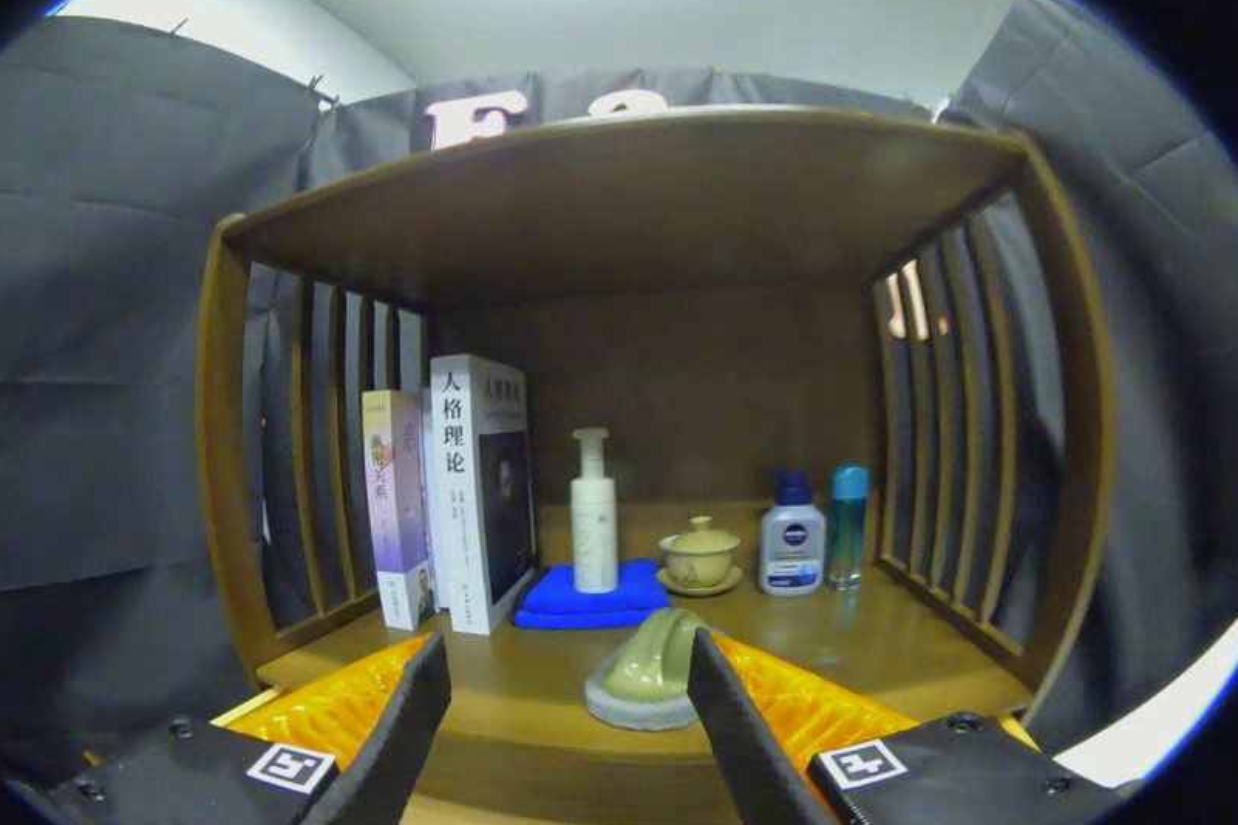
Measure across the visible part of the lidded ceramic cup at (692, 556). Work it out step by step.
Actual size ≈ 7.5 cm
Edge pixels: (662, 556), (738, 556)
Size in the image = 738 - 662 = 76 px
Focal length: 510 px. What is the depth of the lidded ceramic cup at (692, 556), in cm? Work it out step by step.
Distance from the camera = focal length * actual size / size in the image = 510 * 7.5 / 76 = 50.3 cm
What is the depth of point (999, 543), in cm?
25.3
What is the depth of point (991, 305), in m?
0.256
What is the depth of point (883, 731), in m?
0.075
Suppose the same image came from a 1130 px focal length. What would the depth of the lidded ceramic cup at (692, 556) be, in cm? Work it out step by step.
Distance from the camera = focal length * actual size / size in the image = 1130 * 7.5 / 76 = 111.5 cm
